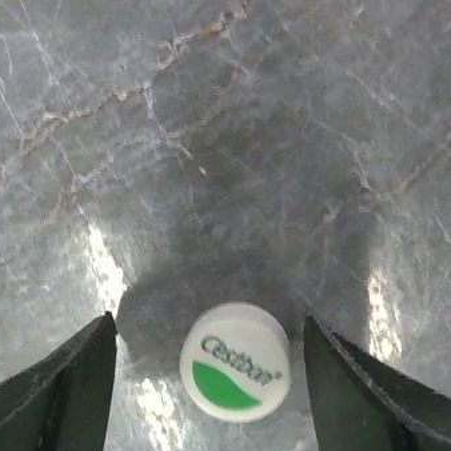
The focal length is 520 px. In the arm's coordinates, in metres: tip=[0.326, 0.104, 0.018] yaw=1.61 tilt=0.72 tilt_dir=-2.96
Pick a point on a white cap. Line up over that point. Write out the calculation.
White cap: pixel (236, 370)
Going straight down, the gripper lands at: (210, 329)
Offset right in the image ≈ 0.008 m
Offset up in the image ≈ -0.009 m
Image right, in the arm's axes = (cos(yaw), sin(yaw)) = (cos(1.61), sin(1.61)) = (-0.039, 0.999)
Image up, in the arm's axes = (-sin(yaw), cos(yaw)) = (-0.999, -0.039)
Move = offset right · image right + offset up · image up = 0.008 · (-0.039, 0.999) + (-0.009) · (-0.999, -0.039) = (0.009, 0.008) m
New position = tip + move = (0.326, 0.104) + (0.009, 0.008) = (0.335, 0.112) m
Length of the move = √(0.009² + 0.008²) = 0.012 m
Already lined up (within 0.02 m)? 0.012 < 0.02, so yes
